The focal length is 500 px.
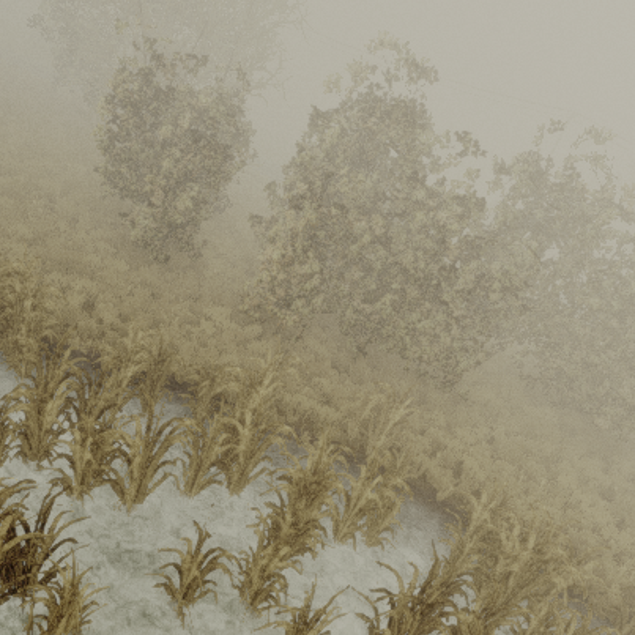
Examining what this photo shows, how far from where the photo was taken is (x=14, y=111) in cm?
2120

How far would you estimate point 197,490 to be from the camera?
6.77m

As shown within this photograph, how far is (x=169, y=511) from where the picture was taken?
680 cm

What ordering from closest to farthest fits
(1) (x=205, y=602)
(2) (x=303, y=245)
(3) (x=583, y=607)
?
1. (1) (x=205, y=602)
2. (3) (x=583, y=607)
3. (2) (x=303, y=245)

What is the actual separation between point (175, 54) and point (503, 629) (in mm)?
13739

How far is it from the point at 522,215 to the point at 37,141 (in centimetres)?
1731

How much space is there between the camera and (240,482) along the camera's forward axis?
7242mm

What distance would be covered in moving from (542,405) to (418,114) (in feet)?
27.9

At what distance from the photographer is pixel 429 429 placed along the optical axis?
1038cm

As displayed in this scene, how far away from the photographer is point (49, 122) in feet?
74.8

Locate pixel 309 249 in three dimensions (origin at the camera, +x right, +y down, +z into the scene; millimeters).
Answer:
(-177, -1440, 10805)

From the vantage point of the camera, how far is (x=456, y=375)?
11.5 meters

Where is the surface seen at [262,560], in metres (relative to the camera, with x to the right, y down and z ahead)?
(-0.64, 2.78, 5.73)

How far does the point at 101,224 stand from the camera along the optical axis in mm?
14177

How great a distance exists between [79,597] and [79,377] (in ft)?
8.96

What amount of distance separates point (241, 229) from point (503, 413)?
11.2 meters

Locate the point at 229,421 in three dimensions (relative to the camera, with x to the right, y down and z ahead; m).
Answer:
(-1.20, 1.41, 6.78)

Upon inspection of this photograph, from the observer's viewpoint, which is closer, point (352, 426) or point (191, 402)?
point (191, 402)

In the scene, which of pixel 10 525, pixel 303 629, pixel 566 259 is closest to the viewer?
pixel 10 525

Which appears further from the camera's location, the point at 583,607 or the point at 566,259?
the point at 566,259

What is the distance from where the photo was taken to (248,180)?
1095 inches

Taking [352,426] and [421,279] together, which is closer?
[352,426]

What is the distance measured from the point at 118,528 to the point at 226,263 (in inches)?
372
